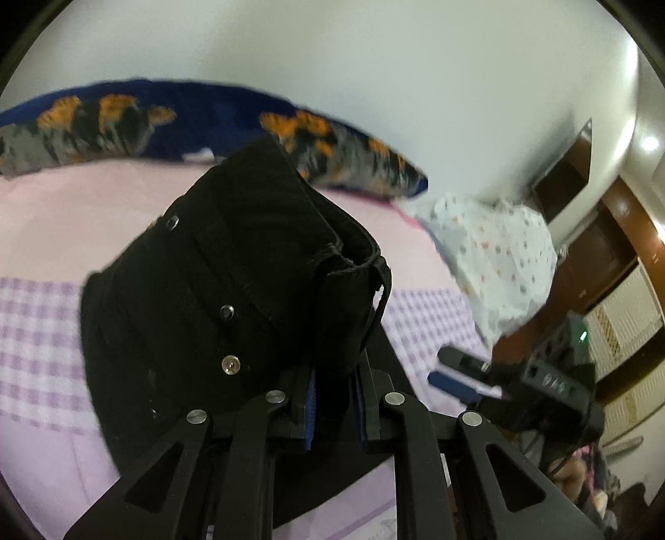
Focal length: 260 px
additional distance the surface at (x=262, y=133) beyond the surface at (x=341, y=331): 24.0 cm
additional distance the surface at (x=432, y=325) beyond the surface at (x=231, y=136): 12.4 cm
additional distance the surface at (x=134, y=376) beyond the surface at (x=407, y=450): 5.6 cm
the surface at (x=297, y=290) observed depth: 10.7 cm
